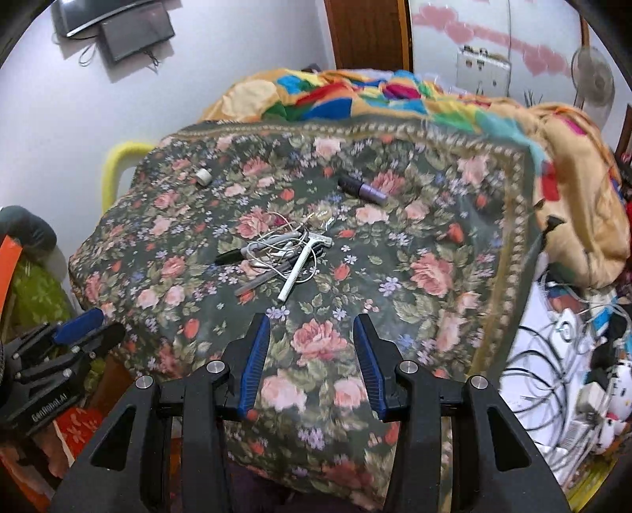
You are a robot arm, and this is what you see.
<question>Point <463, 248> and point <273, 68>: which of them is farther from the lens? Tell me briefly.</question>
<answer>I'd go with point <273, 68>.</answer>
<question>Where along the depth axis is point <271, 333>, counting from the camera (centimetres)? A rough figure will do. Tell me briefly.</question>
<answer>It's 27 cm away.</answer>
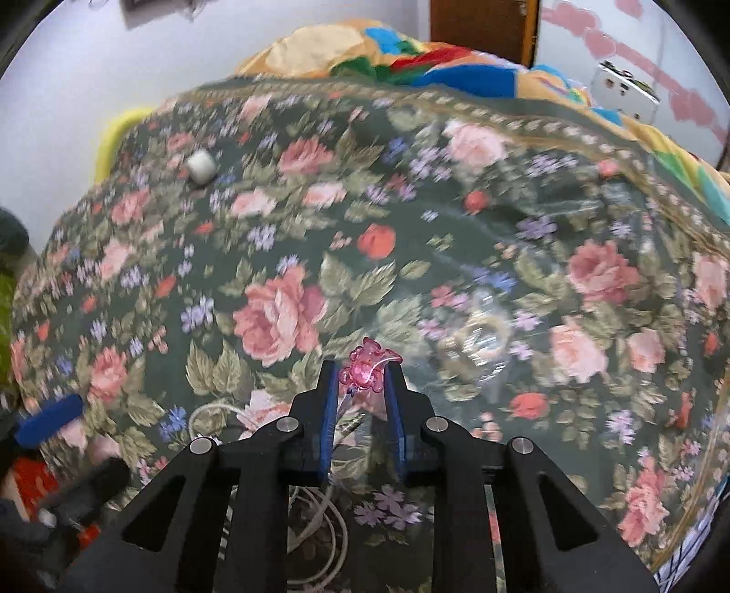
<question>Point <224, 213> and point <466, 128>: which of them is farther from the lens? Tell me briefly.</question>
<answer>I'd go with point <224, 213>.</answer>
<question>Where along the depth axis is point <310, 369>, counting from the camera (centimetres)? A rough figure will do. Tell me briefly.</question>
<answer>It's 14 cm away.</answer>
